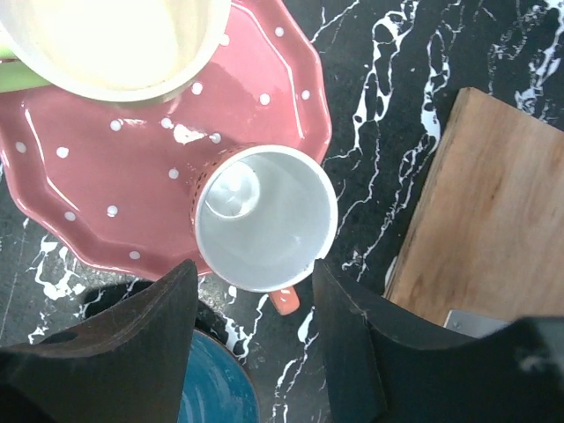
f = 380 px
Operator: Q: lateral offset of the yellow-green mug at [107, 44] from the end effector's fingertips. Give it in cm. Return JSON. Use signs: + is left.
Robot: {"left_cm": 5}
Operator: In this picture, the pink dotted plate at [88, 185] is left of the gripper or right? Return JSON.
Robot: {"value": "left"}
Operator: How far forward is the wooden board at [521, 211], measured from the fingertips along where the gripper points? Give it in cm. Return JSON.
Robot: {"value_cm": 13}
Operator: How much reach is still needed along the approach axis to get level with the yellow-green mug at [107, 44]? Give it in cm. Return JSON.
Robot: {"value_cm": 5}
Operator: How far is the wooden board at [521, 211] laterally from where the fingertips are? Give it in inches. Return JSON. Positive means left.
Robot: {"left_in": -9}
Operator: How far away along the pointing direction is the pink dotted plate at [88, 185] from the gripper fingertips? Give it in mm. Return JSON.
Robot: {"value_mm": 82}
